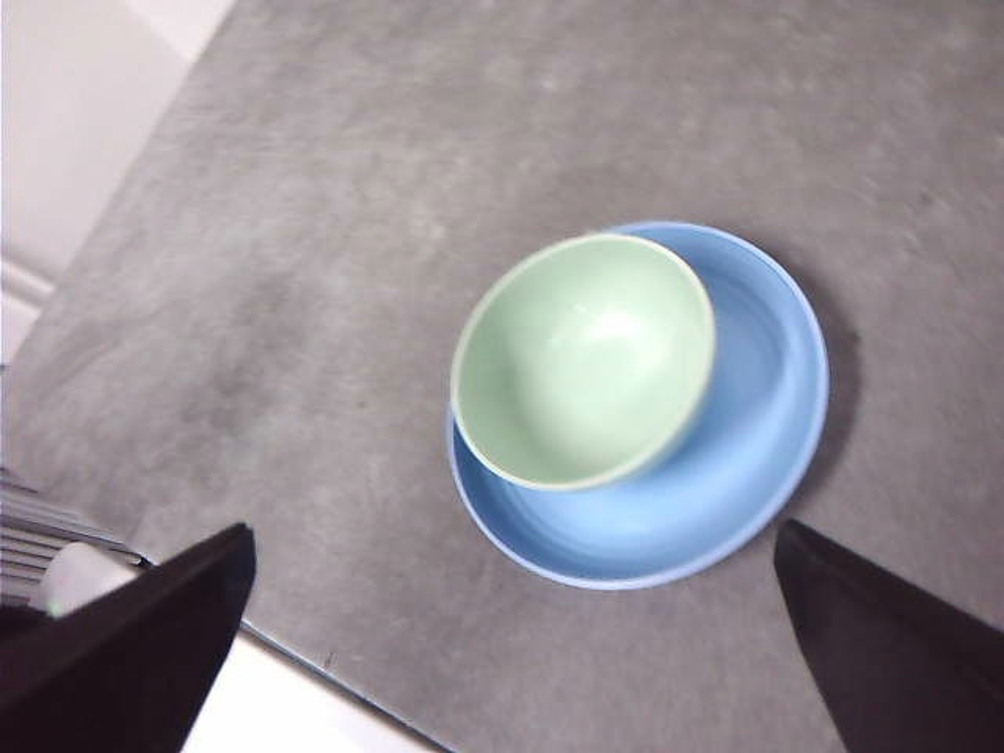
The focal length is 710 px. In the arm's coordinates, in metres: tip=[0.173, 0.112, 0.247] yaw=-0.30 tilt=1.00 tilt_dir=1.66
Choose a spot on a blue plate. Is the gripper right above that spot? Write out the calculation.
Blue plate: pixel (650, 529)
Spot straight below the gripper: (794, 688)
Offset right in the image ≈ -0.051 m
Offset up in the image ≈ 0.071 m
Image right, in the arm's axes = (cos(yaw), sin(yaw)) = (cos(-0.30), sin(-0.30)) = (0.955, -0.296)
Image up, in the arm's axes = (-sin(yaw), cos(yaw)) = (0.296, 0.955)
Move = offset right · image right + offset up · image up = -0.051 · (0.955, -0.296) + 0.071 · (0.296, 0.955) = (-0.028, 0.083) m
Goal = tip + move = (0.173, 0.112) + (-0.028, 0.083) = (0.145, 0.195) m
Distance to move = √((-0.028)² + 0.083²) = 0.088 m
Lined up (within 0.02 m)? 0.088 ≥ 0.02, so no
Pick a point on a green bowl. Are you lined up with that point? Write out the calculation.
Green bowl: pixel (584, 360)
Spot straight below the gripper: (794, 688)
Offset right in the image ≈ -0.078 m
Offset up in the image ≈ 0.172 m
Image right, in the arm's axes = (cos(yaw), sin(yaw)) = (cos(-0.30), sin(-0.30)) = (0.955, -0.296)
Image up, in the arm's axes = (-sin(yaw), cos(yaw)) = (0.296, 0.955)
Move = offset right · image right + offset up · image up = -0.078 · (0.955, -0.296) + 0.172 · (0.296, 0.955) = (-0.024, 0.187) m
Goal = tip + move = (0.173, 0.112) + (-0.024, 0.187) = (0.149, 0.299) m
Distance to move = √((-0.024)² + 0.187²) = 0.189 m
Lined up (within 0.02 m)? 0.189 ≥ 0.02, so no
